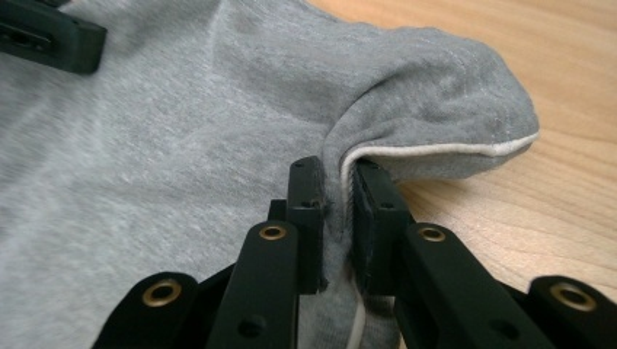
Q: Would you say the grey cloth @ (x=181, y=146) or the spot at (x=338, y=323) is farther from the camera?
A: Between the grey cloth @ (x=181, y=146) and the spot at (x=338, y=323), the one lying at greater depth is the grey cloth @ (x=181, y=146).
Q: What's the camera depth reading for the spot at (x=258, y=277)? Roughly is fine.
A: From where the picture was taken, the spot at (x=258, y=277) is about 6cm away.
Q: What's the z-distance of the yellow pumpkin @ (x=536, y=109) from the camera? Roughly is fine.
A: I can't find the yellow pumpkin in this picture.
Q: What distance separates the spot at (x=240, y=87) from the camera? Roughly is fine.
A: The spot at (x=240, y=87) is at a depth of 15cm.
